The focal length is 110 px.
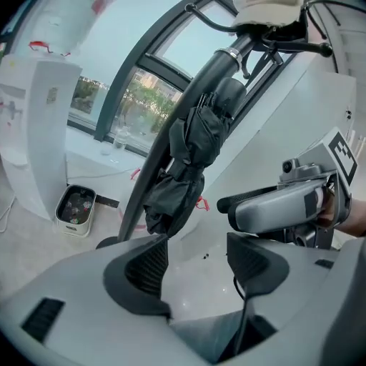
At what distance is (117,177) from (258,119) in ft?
3.460

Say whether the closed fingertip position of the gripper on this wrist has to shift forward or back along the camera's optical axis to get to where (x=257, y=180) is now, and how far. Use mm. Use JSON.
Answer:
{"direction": "forward", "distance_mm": 418}

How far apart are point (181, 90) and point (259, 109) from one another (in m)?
0.605

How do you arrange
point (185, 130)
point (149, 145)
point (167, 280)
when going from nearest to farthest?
point (185, 130), point (167, 280), point (149, 145)

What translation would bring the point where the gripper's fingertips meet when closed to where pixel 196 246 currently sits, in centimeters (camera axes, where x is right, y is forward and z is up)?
(7.5, 65.9, -44.3)

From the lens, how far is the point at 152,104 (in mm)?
686

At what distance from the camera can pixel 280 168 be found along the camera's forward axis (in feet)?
1.400

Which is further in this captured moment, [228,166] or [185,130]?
[228,166]

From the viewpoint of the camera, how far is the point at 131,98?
634mm

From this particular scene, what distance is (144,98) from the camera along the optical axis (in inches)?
25.48

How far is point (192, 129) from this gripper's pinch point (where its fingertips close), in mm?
119

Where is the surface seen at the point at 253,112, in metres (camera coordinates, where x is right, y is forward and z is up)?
(0.548, 0.652, 0.569)

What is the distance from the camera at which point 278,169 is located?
436 mm

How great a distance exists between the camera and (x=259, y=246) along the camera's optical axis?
51 mm

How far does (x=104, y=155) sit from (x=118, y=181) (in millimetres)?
186

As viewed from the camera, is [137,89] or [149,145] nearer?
[137,89]

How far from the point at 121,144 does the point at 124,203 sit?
1.092ft

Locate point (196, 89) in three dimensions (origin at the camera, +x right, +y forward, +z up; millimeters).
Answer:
(16, 134, 145)

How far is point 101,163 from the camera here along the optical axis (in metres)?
0.569

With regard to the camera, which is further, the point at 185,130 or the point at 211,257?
the point at 211,257

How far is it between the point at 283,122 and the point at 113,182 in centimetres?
114.1

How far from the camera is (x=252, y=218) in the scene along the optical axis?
60 mm

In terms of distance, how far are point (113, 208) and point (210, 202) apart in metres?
0.754

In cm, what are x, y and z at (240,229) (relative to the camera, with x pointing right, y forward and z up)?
(4.0, 6.7, -3.4)

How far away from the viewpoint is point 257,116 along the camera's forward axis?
0.616 meters

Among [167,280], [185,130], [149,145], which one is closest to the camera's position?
[185,130]

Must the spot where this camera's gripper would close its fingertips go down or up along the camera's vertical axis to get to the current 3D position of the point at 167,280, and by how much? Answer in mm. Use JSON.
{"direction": "down", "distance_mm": 587}
